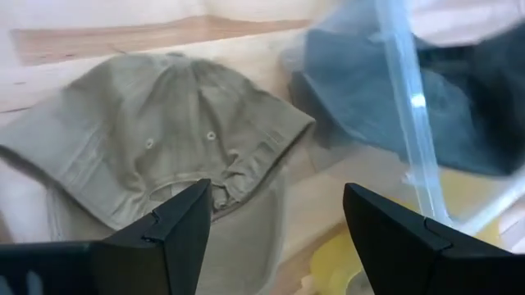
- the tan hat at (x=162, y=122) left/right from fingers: Left by 9.8 centimetres
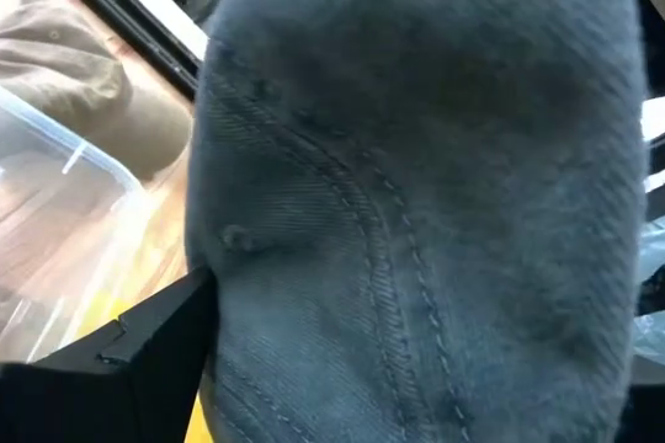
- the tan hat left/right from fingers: Left by 25.6 centimetres
